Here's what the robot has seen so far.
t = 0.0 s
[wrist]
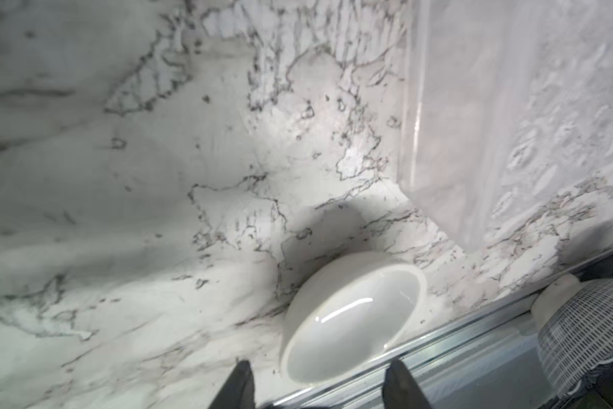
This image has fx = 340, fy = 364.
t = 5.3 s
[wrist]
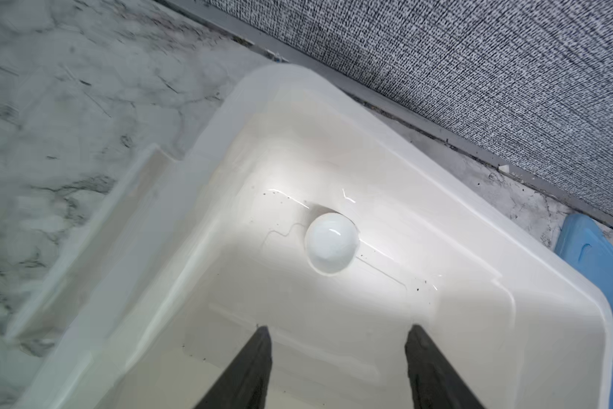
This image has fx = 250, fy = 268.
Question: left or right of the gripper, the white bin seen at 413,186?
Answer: Right

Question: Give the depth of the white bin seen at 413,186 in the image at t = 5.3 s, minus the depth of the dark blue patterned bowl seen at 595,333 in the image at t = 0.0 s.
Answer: -7.6 centimeters

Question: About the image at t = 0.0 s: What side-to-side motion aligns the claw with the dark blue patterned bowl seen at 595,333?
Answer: Right 20.3 centimeters

